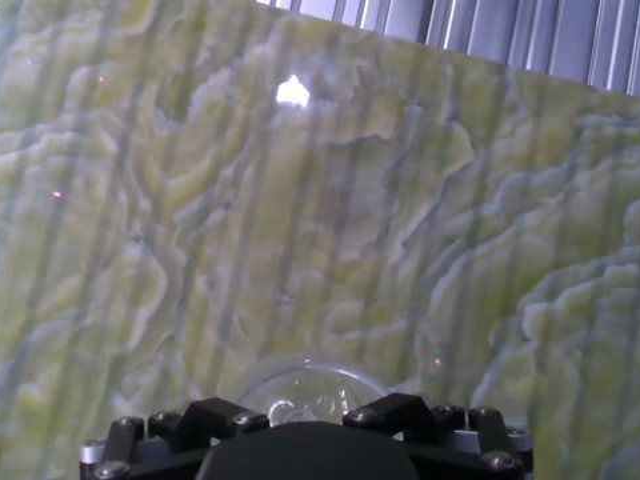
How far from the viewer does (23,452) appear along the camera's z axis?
49.8 cm

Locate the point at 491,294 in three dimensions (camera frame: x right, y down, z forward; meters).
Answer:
(0.155, 0.049, 0.545)

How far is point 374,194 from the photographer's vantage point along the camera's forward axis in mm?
544

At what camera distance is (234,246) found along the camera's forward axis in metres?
0.53

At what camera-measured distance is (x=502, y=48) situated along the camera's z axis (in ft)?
1.86

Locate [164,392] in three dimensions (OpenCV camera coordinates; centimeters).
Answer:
(-13.2, 12.9, 51.3)

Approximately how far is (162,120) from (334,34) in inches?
6.91

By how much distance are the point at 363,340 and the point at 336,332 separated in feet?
0.08

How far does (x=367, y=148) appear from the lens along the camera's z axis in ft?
1.79

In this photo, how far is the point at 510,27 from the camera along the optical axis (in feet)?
1.87

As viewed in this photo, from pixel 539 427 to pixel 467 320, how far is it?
4.42 inches

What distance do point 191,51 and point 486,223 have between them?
1.012 ft

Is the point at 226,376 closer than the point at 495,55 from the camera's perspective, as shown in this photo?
Yes

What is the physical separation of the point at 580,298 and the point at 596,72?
0.21 metres

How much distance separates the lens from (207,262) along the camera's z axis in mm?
526

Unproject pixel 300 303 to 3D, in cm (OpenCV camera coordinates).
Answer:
(-1.7, 5.6, 53.0)

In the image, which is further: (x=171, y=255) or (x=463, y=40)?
(x=463, y=40)

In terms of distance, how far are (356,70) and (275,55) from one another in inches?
2.97

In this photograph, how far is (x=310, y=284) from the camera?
53.2cm

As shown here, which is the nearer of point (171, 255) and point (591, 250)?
point (171, 255)

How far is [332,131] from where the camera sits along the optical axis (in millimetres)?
546
